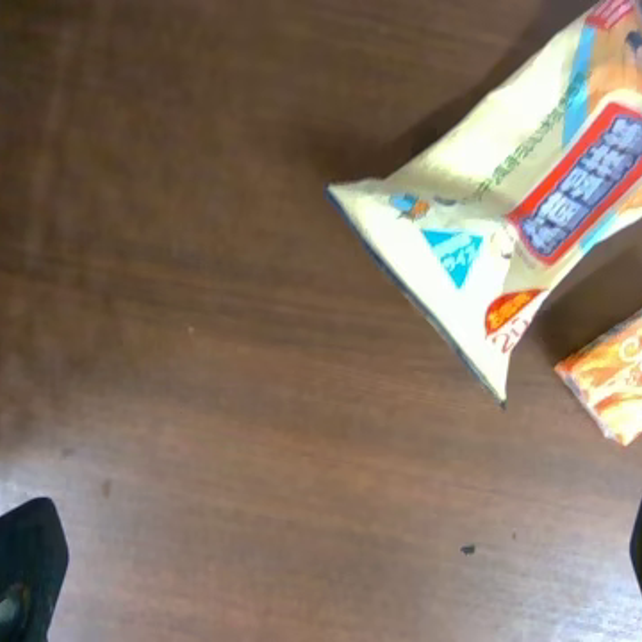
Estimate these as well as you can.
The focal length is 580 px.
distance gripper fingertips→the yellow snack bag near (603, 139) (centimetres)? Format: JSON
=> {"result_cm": 25.3}
